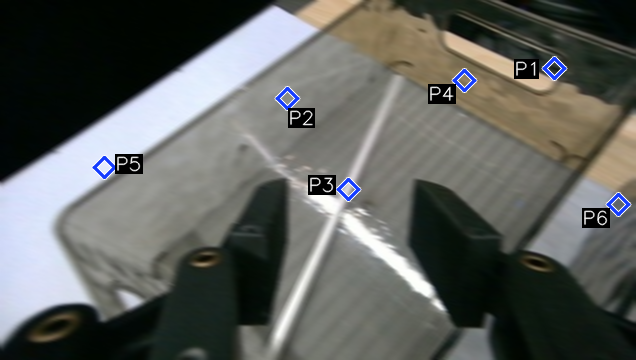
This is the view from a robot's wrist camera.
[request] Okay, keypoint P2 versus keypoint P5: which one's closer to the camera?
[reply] keypoint P2
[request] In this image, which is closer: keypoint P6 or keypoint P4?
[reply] keypoint P6
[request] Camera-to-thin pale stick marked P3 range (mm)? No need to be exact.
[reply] 222 millimeters
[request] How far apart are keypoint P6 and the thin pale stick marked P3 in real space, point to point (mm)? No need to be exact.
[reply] 156 millimeters
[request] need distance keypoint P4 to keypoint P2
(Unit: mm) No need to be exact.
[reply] 137 millimeters
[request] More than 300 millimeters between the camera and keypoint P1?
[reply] no
